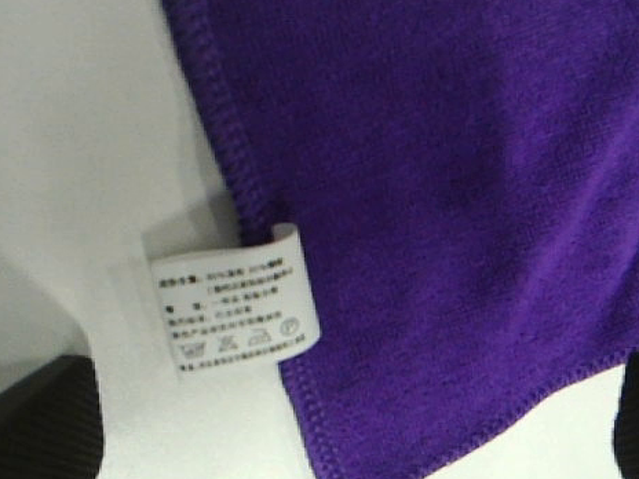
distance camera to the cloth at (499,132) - 14.5 centimetres
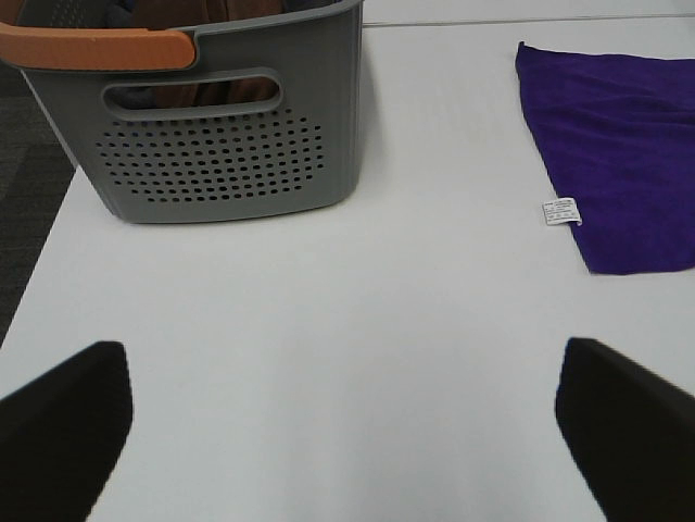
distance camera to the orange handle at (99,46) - 32.9 centimetres
